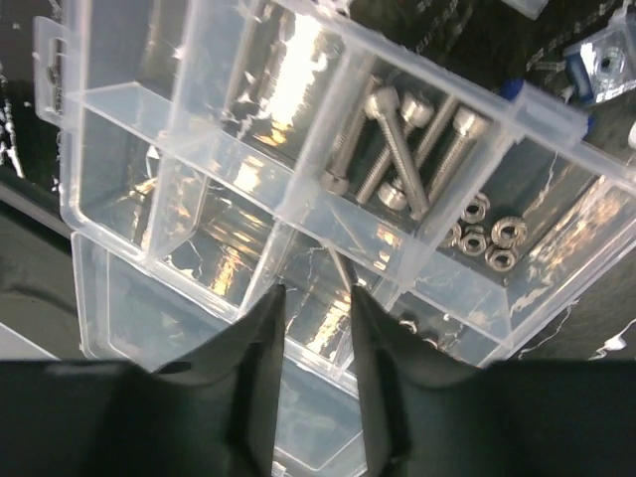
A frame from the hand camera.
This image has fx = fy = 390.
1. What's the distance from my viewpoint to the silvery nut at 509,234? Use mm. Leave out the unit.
158
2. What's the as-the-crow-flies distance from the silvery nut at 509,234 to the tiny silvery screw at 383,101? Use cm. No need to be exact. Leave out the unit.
7
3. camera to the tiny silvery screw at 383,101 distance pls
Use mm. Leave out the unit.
135
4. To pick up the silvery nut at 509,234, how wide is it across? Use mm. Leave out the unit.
14
